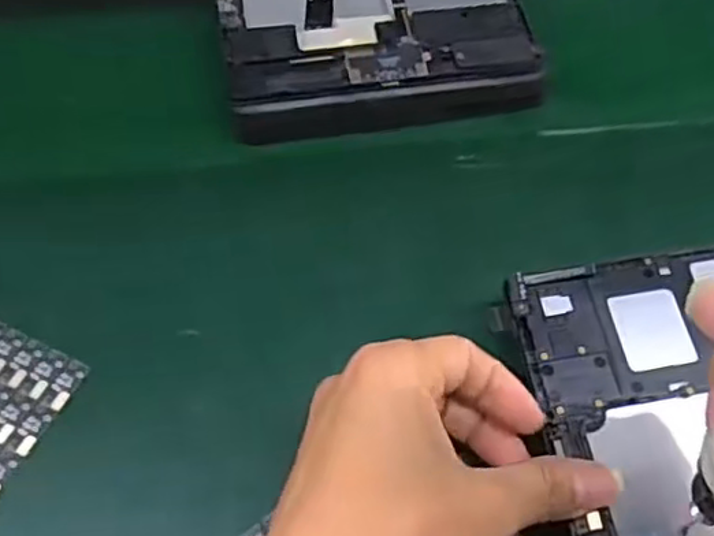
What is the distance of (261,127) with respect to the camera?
0.383 metres

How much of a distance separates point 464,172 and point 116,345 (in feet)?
0.563

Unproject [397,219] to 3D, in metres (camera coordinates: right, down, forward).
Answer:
(0.019, -0.022, 0.372)

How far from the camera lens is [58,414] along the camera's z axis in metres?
0.319

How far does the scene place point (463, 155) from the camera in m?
0.384

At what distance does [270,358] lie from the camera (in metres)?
0.333

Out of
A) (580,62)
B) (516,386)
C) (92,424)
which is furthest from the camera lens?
(580,62)

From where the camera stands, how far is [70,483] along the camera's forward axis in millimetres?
306

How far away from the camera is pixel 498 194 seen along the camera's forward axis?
1.225 feet

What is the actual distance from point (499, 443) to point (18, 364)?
0.190 meters

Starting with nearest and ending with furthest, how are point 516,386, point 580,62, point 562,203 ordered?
point 516,386 → point 562,203 → point 580,62

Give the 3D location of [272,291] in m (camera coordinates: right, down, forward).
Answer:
(-0.036, 0.010, 0.352)

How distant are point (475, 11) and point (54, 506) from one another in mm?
292

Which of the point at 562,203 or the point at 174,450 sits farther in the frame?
the point at 562,203

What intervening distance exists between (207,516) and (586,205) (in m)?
0.209

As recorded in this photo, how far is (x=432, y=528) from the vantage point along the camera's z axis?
8.91 inches

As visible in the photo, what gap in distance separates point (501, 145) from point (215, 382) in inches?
6.82

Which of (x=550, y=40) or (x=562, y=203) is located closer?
(x=562, y=203)

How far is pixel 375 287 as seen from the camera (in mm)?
357

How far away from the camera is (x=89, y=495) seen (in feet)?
0.996

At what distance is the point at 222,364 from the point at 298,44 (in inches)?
6.36

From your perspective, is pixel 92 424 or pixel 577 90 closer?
pixel 92 424

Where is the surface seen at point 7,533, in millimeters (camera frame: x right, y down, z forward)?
(-125, 95, 299)
